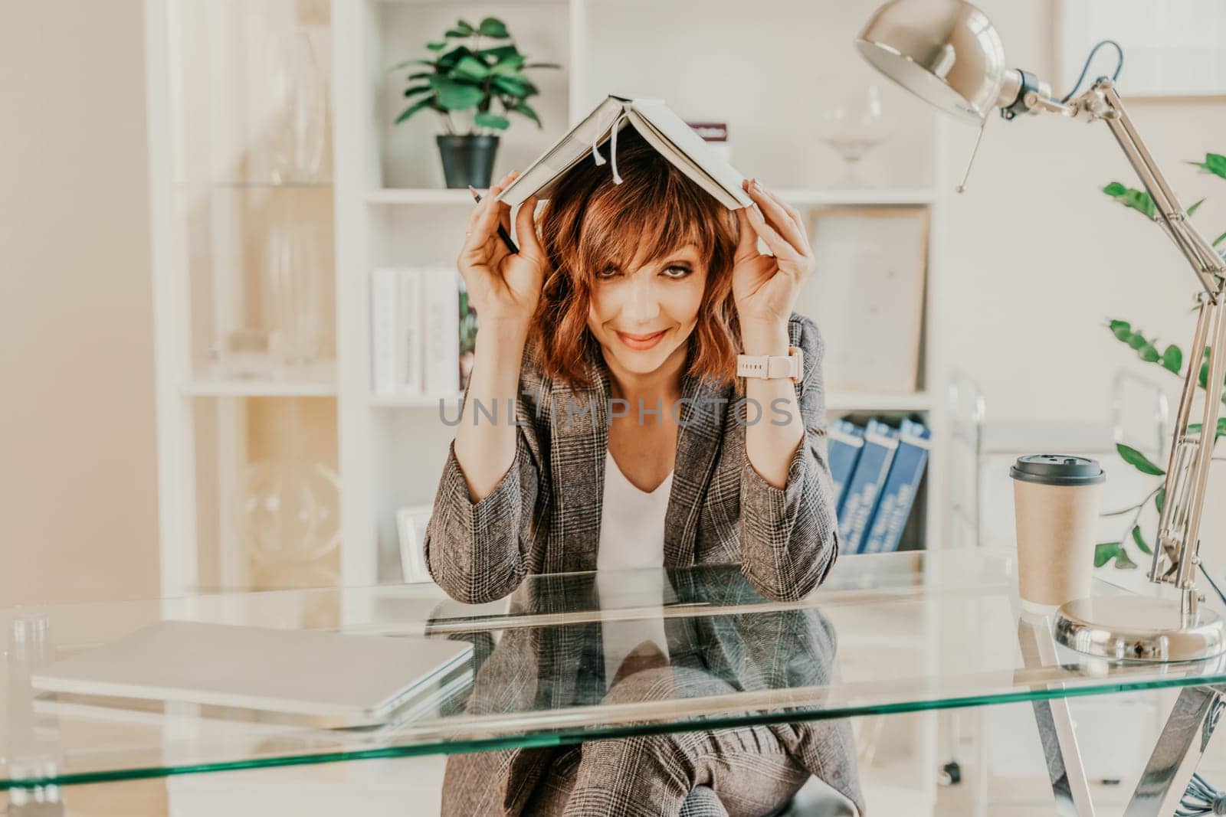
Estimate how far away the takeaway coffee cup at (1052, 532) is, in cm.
107.5
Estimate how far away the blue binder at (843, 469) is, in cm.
223.0
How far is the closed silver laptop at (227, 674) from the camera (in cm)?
91.2
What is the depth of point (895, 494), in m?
2.193
